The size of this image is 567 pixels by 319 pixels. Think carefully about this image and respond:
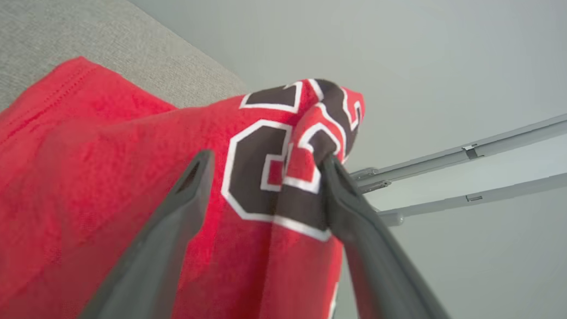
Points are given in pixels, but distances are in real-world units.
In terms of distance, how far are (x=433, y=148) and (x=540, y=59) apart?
351mm

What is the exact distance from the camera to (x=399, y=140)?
2.651ft

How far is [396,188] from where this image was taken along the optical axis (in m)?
0.903

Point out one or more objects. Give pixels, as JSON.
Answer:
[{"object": "red garment", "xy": [86, 180]}]

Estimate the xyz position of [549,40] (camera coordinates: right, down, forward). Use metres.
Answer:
(0.510, -0.228, 0.499)

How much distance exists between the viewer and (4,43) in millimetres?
147

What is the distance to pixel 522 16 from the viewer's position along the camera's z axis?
0.469 metres

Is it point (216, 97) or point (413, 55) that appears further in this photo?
point (413, 55)

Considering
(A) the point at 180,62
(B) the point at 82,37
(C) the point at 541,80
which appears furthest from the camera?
(C) the point at 541,80

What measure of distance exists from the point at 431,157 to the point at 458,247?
0.267 meters

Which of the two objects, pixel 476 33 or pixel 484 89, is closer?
pixel 476 33

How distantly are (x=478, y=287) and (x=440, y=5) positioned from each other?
0.727 m

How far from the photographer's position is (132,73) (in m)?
0.211

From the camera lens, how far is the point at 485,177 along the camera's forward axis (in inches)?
29.76

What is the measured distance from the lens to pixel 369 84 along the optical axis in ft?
2.065

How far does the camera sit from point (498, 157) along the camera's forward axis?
741 millimetres

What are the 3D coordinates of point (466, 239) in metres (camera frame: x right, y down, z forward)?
(0.510, 0.222, 0.775)

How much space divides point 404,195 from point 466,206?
0.169 metres
